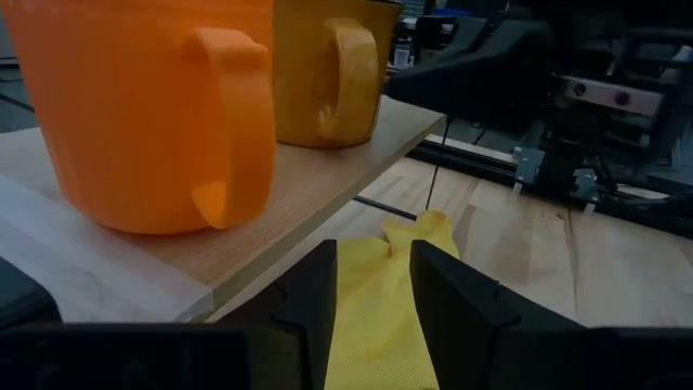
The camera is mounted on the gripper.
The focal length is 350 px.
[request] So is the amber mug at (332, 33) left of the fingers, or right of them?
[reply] left
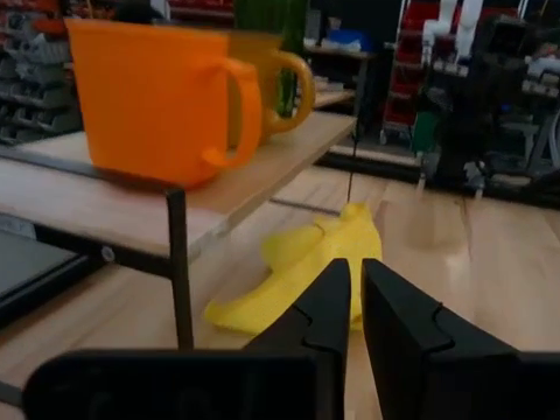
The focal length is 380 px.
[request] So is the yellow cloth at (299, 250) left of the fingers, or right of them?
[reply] left
